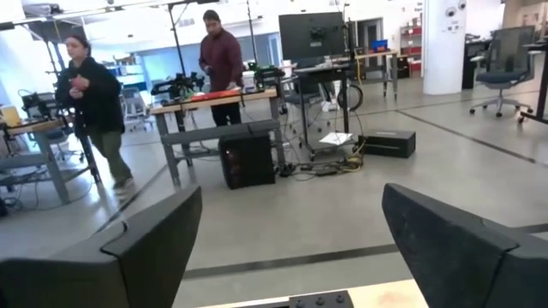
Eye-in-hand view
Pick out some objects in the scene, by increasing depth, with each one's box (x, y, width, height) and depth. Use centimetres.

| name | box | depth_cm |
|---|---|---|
| black computer tower | [218, 133, 57, 56] | 263.9 |
| black monitor | [279, 12, 67, 48] | 280.6 |
| red cloth | [200, 29, 43, 63] | 281.9 |
| black box | [365, 129, 51, 29] | 305.6 |
| gray office chair | [282, 57, 43, 70] | 344.2 |
| gray office chair | [469, 27, 65, 90] | 386.7 |
| gray office chair | [121, 87, 32, 45] | 540.8 |

